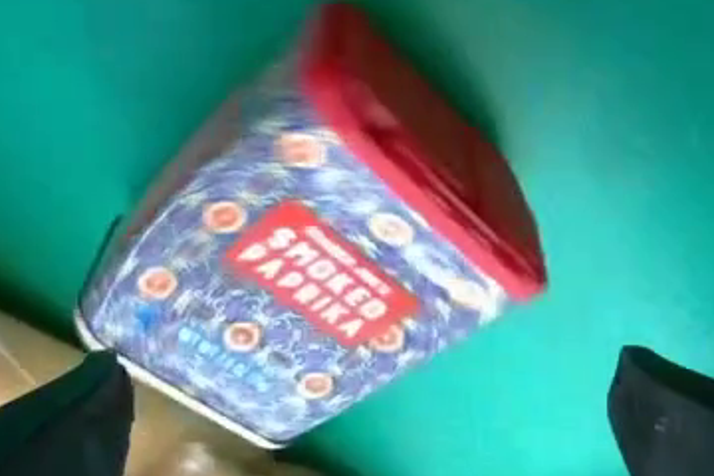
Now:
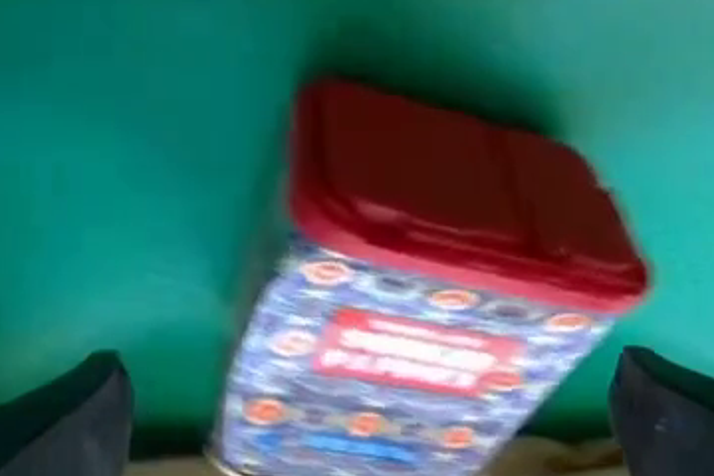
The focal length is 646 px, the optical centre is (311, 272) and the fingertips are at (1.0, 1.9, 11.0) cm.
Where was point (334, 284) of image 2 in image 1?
[299, 167]
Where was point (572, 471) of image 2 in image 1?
out of view
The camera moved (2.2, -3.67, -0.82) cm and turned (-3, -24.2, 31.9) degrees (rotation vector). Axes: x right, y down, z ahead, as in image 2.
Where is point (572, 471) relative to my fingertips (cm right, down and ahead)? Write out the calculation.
Match in image 1: out of view, so can't triangulate
Depth ≈ 22.3 cm
Right of the camera = (x - centre x) * depth / focal length = (572 - 311) * 22.3 / 646 = 9.0 cm
Down from the camera = (y - centre y) * depth / focal length = (471 - 272) * 22.3 / 646 = 6.9 cm
From the fingertips = (right, down, depth) - fingertips = (9.0, 6.9, 22.3) - (1.0, 1.9, 11.0) = (8.0, 5.0, 11.3) cm
Between the fingers? no
